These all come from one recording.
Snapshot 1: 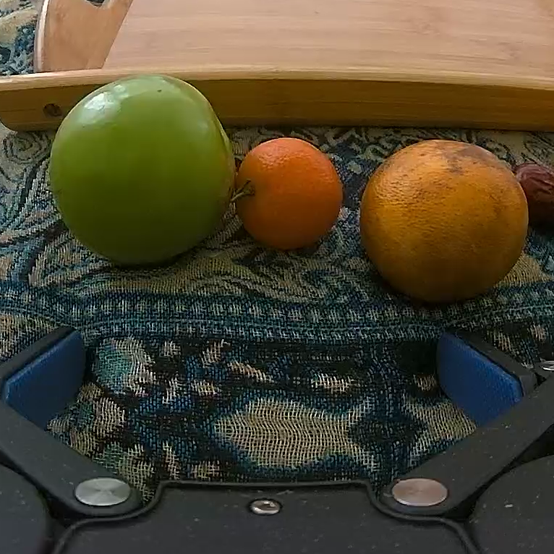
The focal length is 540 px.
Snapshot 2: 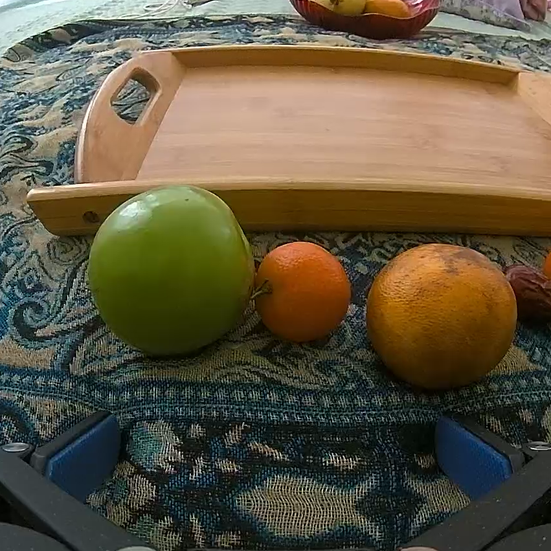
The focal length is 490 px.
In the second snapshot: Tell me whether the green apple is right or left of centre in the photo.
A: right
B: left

B: left

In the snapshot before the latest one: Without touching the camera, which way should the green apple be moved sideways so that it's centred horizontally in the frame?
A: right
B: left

A: right

